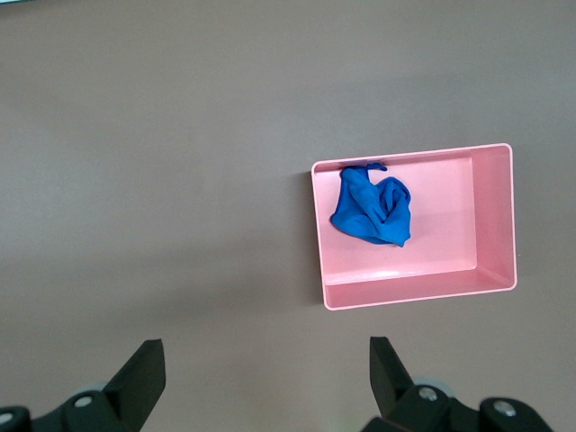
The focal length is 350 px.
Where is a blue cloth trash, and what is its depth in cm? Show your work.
Location: (373, 211)
Endpoints: (339, 195), (408, 210)
Size in the image = sqrt((408 - 339)^2 + (210 - 195)^2) = 71 px
Actual size: about 12.5 cm
Distance = focal length * actual size / size in the image = 350 * 12.5 / 71 = 61.6 cm
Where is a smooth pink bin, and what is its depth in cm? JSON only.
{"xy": [459, 252], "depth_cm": 66.3}
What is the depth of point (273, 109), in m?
0.628
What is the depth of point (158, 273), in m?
0.654
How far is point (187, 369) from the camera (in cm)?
67.5
